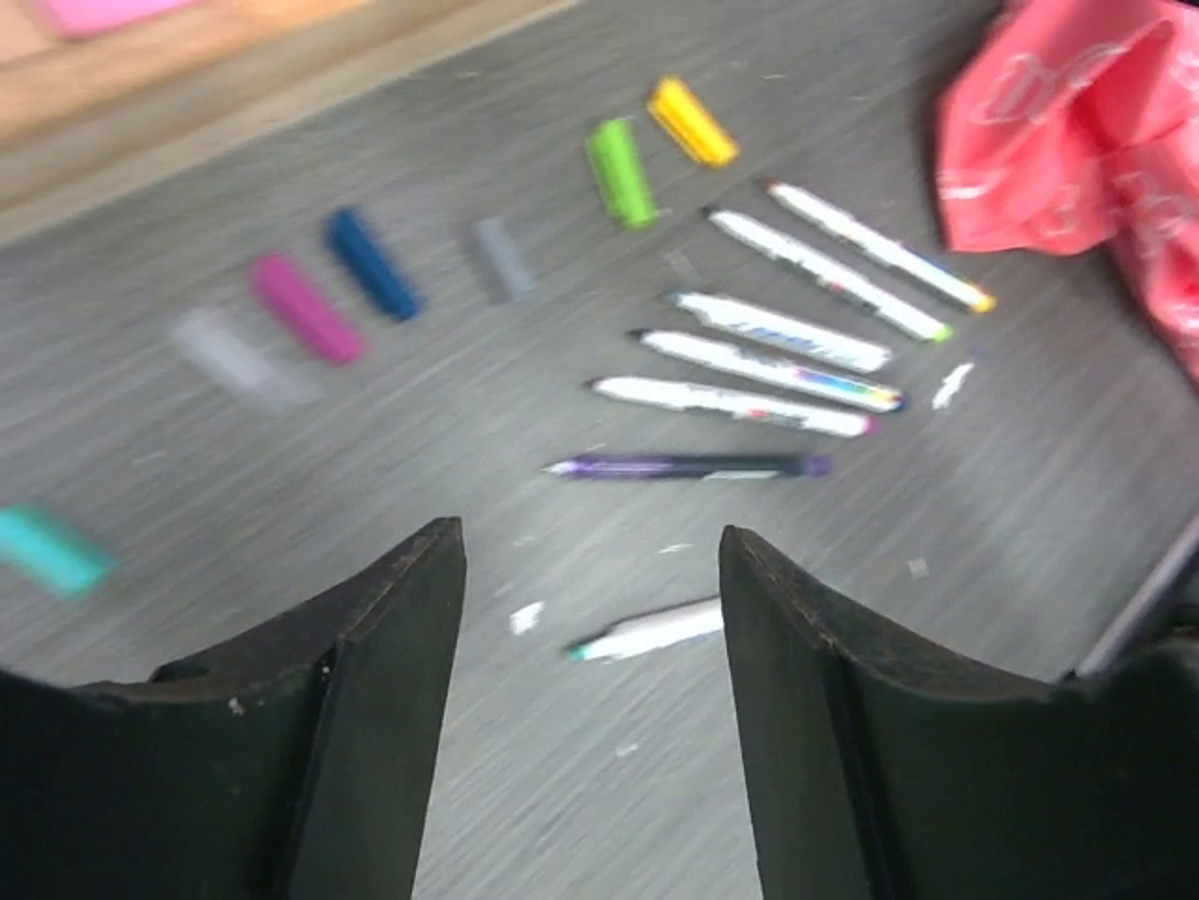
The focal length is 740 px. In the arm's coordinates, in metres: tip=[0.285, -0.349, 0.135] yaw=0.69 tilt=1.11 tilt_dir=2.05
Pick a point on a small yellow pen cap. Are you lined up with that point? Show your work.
Small yellow pen cap: pixel (680, 113)
Going straight down, the gripper lands at: (461, 556)
Gap right in the image ≈ 0.079 m
Gap up in the image ≈ 0.182 m
Image right, in the arm's axes = (cos(yaw), sin(yaw)) = (cos(0.69), sin(0.69)) = (0.771, 0.637)
Image up, in the arm's axes = (-sin(yaw), cos(yaw)) = (-0.637, 0.771)
Move = gap right × image right + gap up × image up = 0.079 × (0.771, 0.637) + 0.182 × (-0.637, 0.771) = (-0.055, 0.191) m
New position = tip + move = (0.285, -0.349) + (-0.055, 0.191) = (0.230, -0.158) m
Length of the move = √((-0.055)² + 0.191²) = 0.199 m
Lined up (within 0.02 m)? 0.199 ≥ 0.02, so no
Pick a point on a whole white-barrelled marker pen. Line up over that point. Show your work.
Whole white-barrelled marker pen: pixel (667, 394)
Going straight down, the gripper lands at: (461, 556)
Gap right in the image ≈ 0.075 m
Gap up in the image ≈ 0.064 m
Image right, in the arm's axes = (cos(yaw), sin(yaw)) = (cos(0.69), sin(0.69)) = (0.771, 0.637)
Image up, in the arm's axes = (-sin(yaw), cos(yaw)) = (-0.637, 0.771)
Move = gap right × image right + gap up × image up = 0.075 × (0.771, 0.637) + 0.064 × (-0.637, 0.771) = (0.017, 0.097) m
New position = tip + move = (0.285, -0.349) + (0.017, 0.097) = (0.302, -0.252) m
Length of the move = √(0.017² + 0.097²) = 0.098 m
Lined up before the move (within 0.02 m)? 0.098 ≥ 0.02, so no
